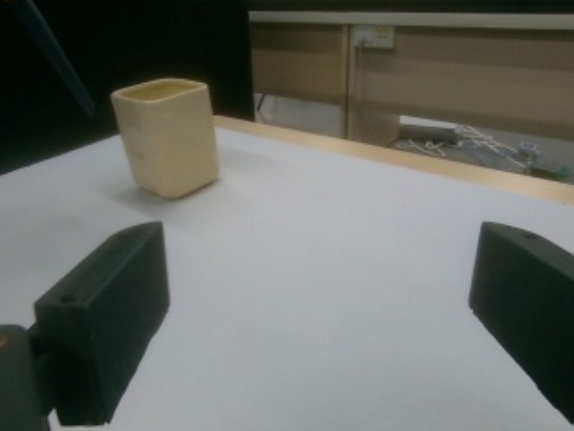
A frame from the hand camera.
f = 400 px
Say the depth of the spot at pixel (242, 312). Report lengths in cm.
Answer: 28.1 centimeters.
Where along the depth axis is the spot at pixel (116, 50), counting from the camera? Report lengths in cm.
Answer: 83.2 centimeters.
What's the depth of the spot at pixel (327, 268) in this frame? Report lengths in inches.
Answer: 12.5 inches.
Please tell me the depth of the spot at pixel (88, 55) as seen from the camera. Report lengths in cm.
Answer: 77.4 centimeters.
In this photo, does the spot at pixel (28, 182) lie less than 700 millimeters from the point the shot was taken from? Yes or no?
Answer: Yes.
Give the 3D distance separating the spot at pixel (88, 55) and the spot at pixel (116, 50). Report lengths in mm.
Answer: 73 millimeters.
